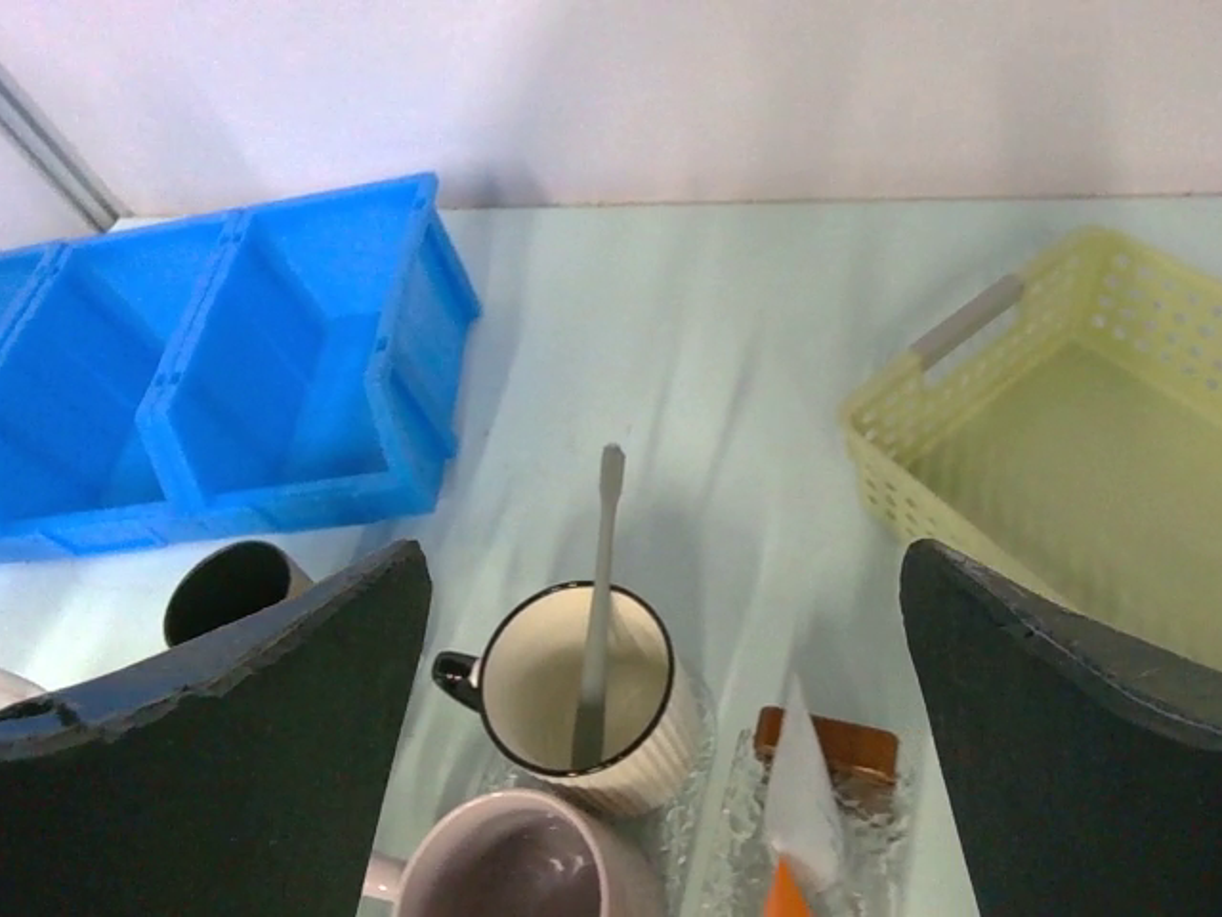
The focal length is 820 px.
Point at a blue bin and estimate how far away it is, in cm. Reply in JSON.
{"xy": [300, 402], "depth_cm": 63.2}
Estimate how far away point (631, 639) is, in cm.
37.8
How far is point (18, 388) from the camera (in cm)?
56.5
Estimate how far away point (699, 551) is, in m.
0.484
